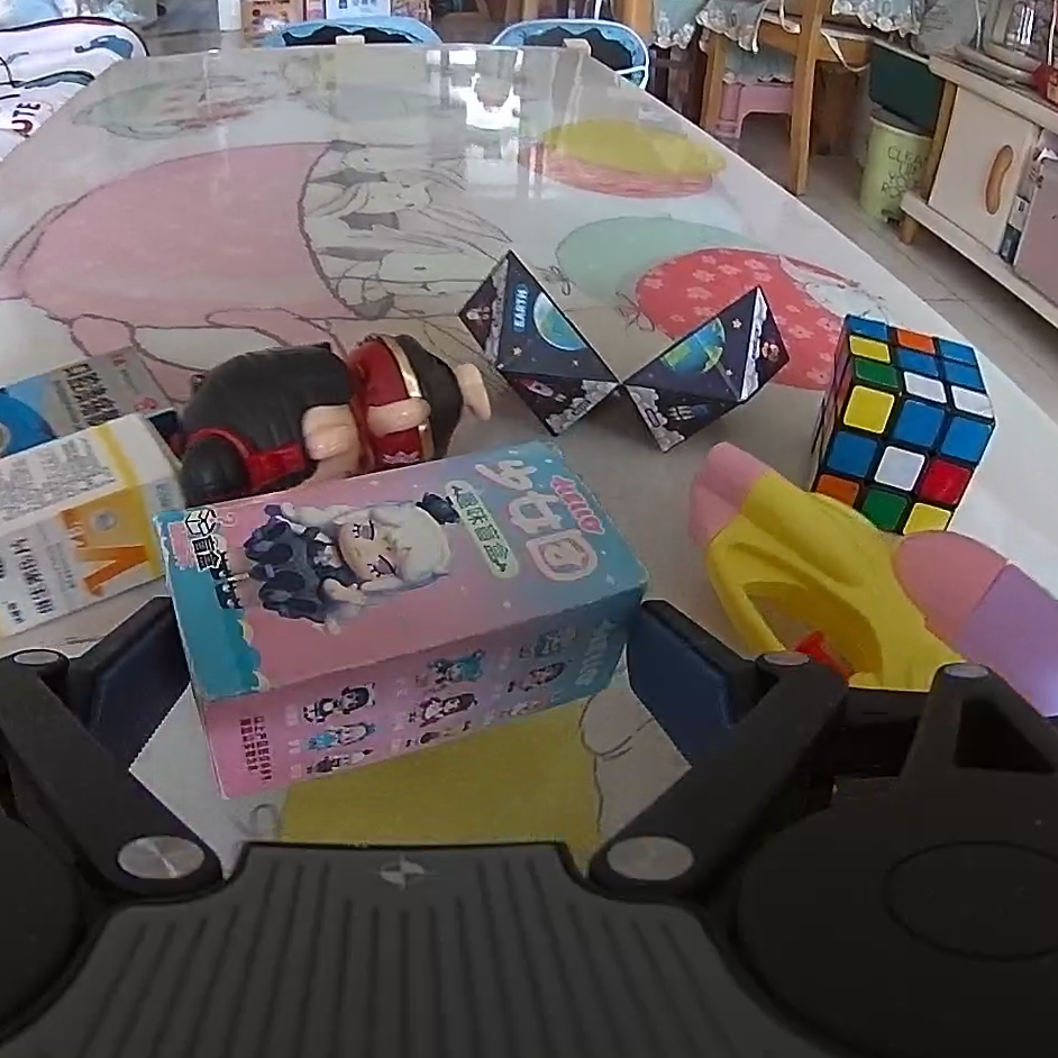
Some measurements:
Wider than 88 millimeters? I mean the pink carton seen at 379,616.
No.
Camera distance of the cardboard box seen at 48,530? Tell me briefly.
Estimated at 193 millimeters.
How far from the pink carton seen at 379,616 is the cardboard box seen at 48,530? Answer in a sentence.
That's roughly 109 millimeters.
